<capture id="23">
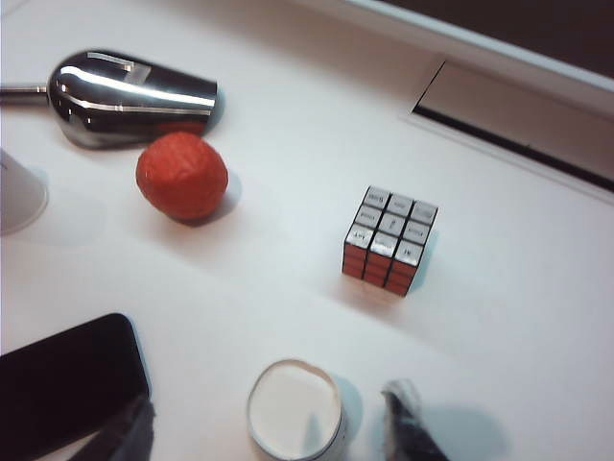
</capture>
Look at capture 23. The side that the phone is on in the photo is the left.
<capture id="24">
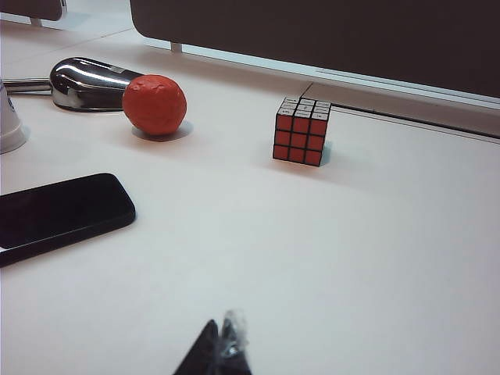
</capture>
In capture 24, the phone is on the left.
